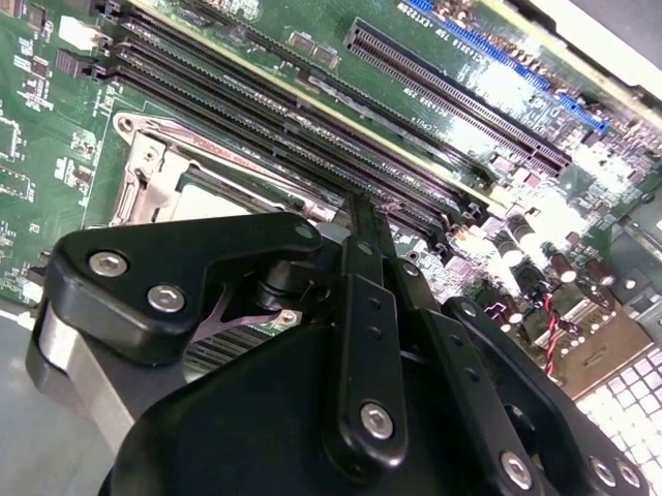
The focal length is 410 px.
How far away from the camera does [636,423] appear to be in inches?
5.85

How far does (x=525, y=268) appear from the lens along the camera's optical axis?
17.9cm

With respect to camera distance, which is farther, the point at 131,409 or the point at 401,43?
the point at 401,43

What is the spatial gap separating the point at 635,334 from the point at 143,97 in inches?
8.24

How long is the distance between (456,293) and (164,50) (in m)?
0.151

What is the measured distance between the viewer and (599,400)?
0.163m

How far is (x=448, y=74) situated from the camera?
0.138 meters

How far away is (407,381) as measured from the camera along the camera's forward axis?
0.277 ft

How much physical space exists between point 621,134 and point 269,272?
137 mm

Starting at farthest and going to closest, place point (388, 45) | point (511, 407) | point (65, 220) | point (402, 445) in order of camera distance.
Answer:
point (65, 220), point (388, 45), point (511, 407), point (402, 445)

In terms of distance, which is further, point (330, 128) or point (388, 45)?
point (330, 128)

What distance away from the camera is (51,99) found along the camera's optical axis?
14.8 cm

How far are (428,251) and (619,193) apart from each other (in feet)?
0.253

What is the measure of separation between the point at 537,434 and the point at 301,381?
0.058 m

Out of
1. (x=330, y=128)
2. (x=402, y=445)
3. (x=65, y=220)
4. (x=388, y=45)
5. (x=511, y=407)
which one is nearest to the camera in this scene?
(x=402, y=445)

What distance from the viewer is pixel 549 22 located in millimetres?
69

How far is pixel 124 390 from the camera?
66 mm

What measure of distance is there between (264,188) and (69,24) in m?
0.079

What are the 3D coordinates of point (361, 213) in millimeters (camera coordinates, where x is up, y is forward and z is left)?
(12, 147, -11)

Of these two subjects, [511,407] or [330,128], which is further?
[330,128]

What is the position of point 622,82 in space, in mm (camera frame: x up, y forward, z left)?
(30, 73, -53)

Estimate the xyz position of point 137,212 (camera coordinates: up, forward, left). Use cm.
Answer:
(1.4, 16.6, 7.8)

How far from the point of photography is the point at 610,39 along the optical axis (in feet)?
0.227
